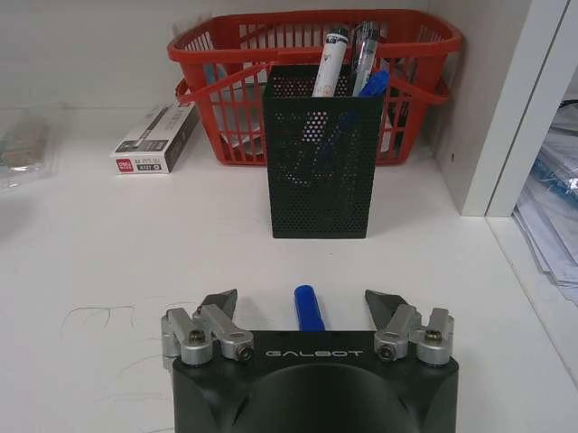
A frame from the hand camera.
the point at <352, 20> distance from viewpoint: 40 centimeters
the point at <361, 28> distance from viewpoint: 24 centimeters
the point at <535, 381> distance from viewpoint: 18 centimeters
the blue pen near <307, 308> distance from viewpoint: 21 centimeters
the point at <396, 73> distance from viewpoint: 29 centimeters
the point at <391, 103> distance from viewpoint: 31 centimeters
